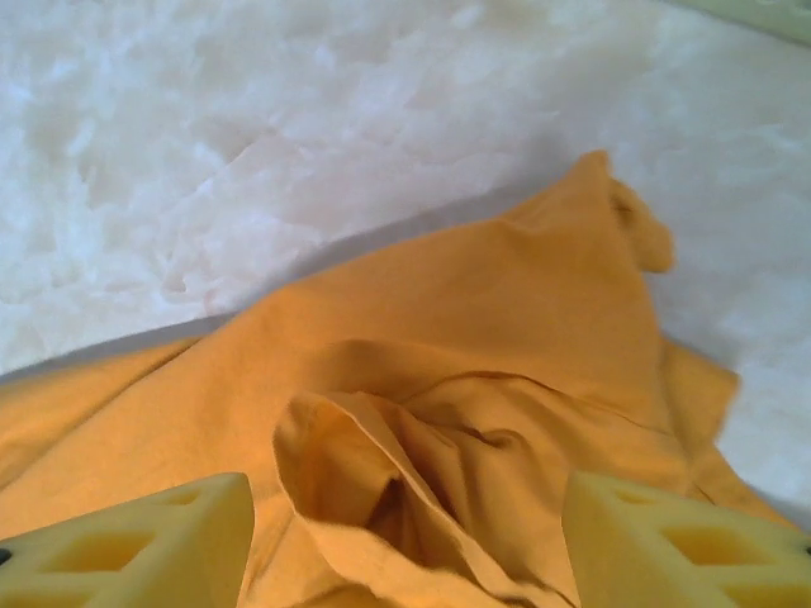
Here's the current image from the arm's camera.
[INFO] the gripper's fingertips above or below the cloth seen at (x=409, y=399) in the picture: below
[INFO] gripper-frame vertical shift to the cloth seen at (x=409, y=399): down 4.9 centimeters
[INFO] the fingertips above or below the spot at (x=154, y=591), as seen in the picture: above
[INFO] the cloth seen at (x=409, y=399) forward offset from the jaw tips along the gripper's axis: 9.8 centimeters
